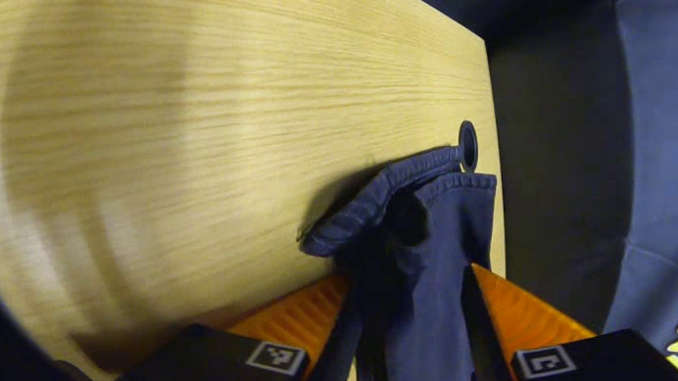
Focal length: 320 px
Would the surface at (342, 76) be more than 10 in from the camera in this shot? No
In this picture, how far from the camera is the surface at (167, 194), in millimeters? Looks like 90 mm.
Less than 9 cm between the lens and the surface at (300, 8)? No
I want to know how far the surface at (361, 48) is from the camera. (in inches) Close to 6 in.
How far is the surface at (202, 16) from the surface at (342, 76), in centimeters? I get 8 cm.
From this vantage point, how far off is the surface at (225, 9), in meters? Estimated at 0.09 m.
